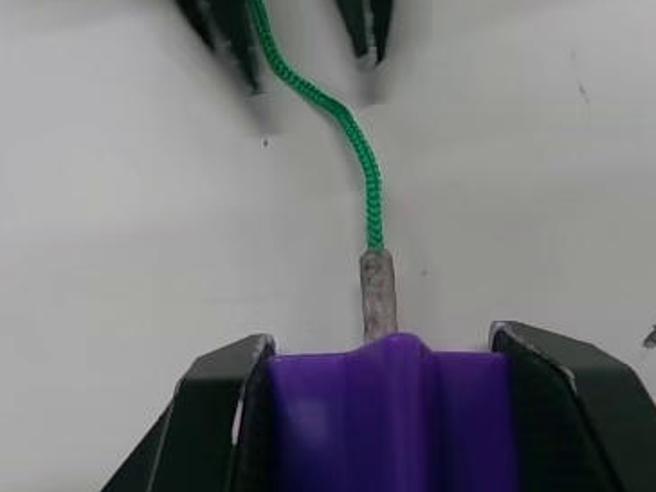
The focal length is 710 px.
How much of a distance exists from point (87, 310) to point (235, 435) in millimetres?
49

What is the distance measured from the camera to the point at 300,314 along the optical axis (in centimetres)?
10.8

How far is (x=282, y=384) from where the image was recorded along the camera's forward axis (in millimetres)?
87

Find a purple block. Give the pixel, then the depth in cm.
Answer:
(395, 462), 7.9 cm

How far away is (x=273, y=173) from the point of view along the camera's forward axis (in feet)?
0.384

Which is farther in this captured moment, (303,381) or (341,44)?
(341,44)

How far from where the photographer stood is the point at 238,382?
0.076m

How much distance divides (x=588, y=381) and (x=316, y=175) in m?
0.058

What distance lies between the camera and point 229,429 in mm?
69

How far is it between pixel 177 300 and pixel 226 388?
3.6 cm

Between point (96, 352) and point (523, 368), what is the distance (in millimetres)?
62

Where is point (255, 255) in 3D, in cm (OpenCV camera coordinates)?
(-1.2, 0.2, 11.2)

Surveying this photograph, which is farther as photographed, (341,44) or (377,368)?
(341,44)

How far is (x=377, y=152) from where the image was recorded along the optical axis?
11.7cm

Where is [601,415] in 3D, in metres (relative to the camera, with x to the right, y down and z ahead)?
(0.027, 0.017, 0.068)

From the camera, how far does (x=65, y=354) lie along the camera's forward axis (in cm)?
10.5

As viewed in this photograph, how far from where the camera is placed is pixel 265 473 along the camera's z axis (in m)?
0.079
